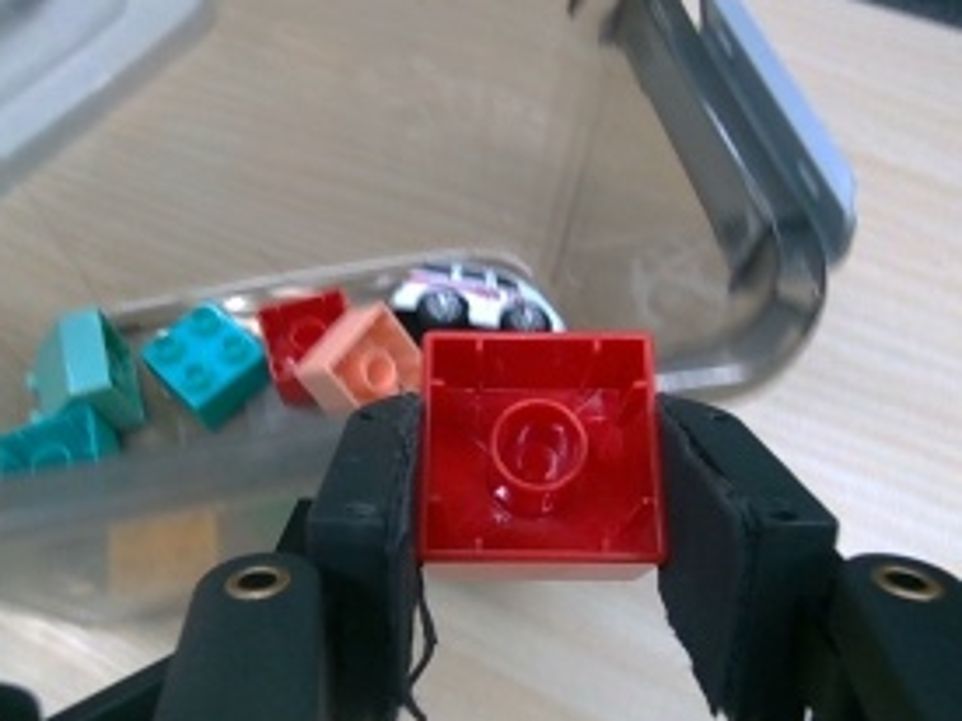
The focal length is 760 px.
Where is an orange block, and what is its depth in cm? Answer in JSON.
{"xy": [362, 362], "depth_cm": 24.5}
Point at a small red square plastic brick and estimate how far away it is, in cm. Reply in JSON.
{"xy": [536, 463], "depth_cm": 10.1}
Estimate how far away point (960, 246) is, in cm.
33.4
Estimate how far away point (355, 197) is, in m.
0.33
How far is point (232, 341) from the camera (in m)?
0.27
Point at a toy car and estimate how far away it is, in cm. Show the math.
Pixel: (460, 292)
Opposite edges: (397, 293), (544, 299)
Size in pixels = √((544 - 397)² + (299 - 293)²) = 147 px
Actual size ≈ 5.0 cm
Distance from the camera = focal length · actual size / size in pixels = 760 · 5.0 / 147 = 25.9 cm
